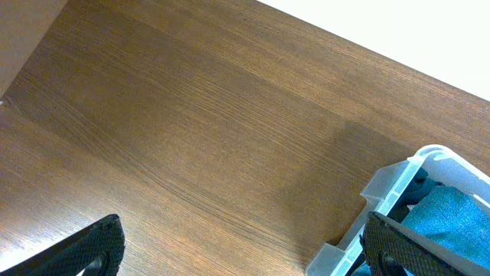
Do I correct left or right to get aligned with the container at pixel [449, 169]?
right
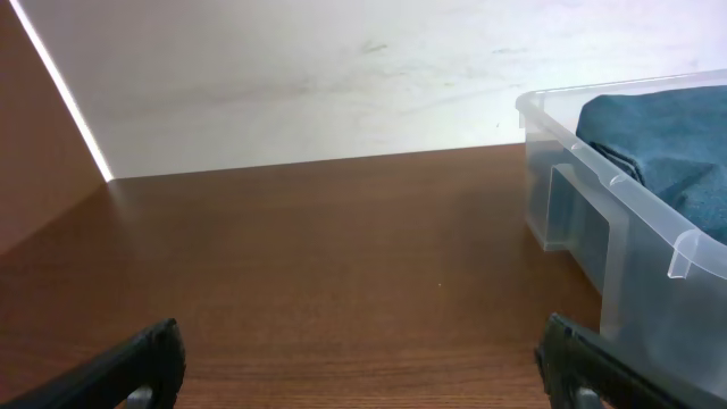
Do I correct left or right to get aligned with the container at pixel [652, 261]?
right
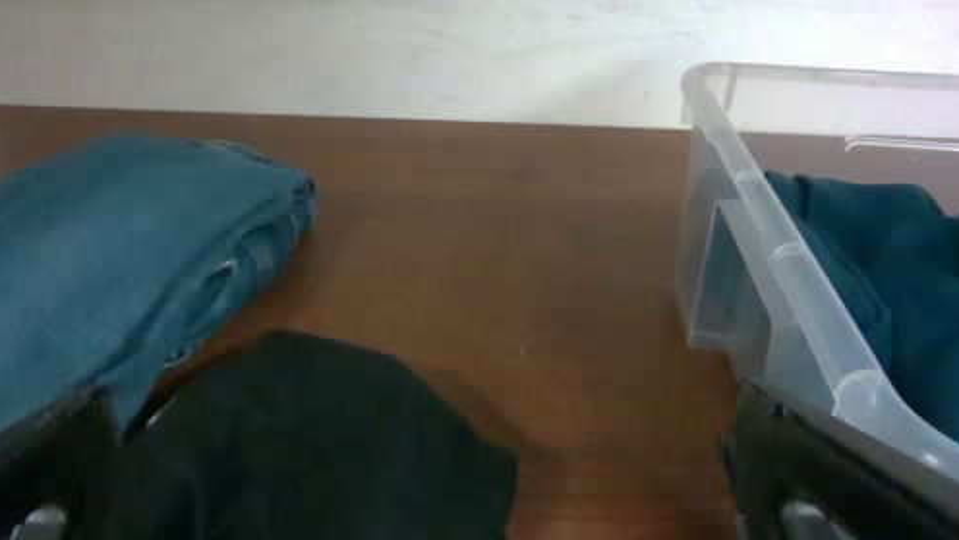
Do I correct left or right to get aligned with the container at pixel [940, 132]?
right
